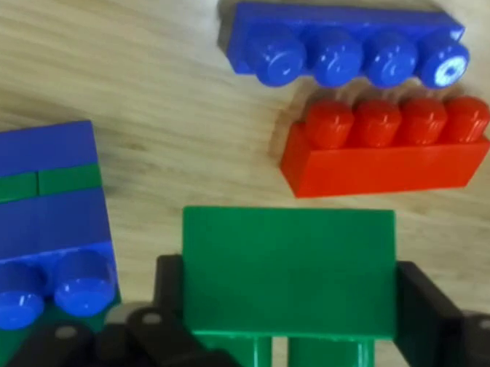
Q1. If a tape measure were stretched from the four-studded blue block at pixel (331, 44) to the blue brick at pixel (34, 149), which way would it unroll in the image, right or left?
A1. left

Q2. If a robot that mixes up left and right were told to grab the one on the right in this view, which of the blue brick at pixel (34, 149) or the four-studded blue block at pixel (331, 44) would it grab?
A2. the blue brick

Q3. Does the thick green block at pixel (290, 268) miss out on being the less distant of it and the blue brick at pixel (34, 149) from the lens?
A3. no

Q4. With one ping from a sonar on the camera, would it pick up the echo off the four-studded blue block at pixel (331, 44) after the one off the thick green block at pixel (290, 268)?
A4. yes

